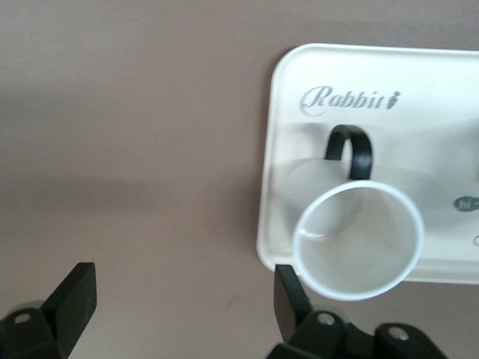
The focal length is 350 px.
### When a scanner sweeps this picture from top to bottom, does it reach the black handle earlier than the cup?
Yes

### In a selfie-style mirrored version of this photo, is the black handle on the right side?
No

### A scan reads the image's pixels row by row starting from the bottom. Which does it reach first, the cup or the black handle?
The cup

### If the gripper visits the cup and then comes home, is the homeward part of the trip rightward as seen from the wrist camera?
No

